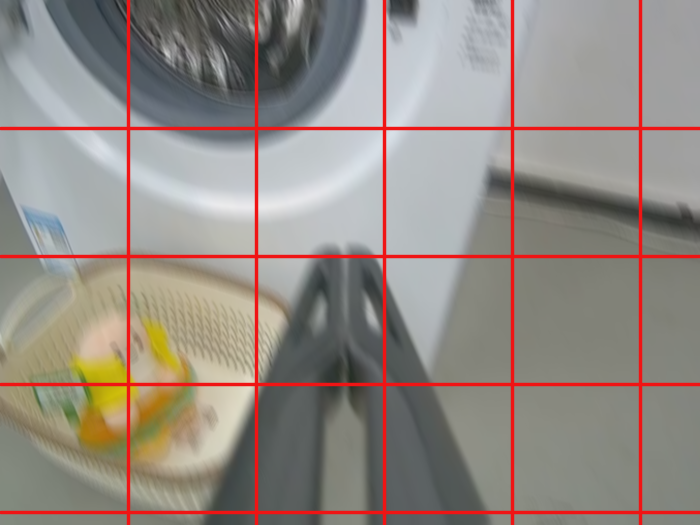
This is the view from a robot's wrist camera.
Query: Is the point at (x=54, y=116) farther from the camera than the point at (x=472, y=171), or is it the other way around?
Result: The point at (x=54, y=116)
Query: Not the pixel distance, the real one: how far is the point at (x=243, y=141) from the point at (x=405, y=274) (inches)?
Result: 8.6 inches
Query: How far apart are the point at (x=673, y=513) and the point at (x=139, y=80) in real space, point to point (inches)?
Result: 30.4 inches
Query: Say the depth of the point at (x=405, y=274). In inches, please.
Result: 21.1 inches
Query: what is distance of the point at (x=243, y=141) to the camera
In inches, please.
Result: 20.4 inches
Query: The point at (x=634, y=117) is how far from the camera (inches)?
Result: 34.4 inches
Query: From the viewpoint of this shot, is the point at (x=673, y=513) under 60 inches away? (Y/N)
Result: Y
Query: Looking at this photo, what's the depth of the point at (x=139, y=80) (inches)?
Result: 20.8 inches
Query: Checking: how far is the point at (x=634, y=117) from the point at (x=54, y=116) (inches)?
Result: 35.2 inches
